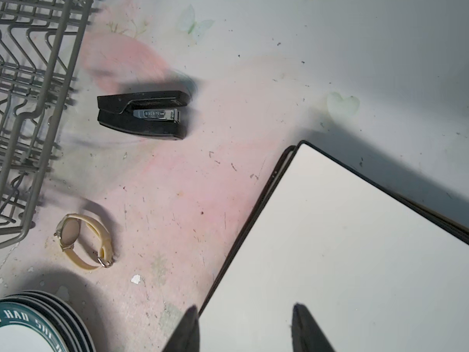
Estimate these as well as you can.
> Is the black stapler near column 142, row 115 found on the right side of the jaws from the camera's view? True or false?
False
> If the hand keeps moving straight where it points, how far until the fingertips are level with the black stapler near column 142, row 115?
0.223 m more.
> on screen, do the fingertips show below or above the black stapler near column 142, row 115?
The fingertips appear below the black stapler near column 142, row 115 in the 2D image.
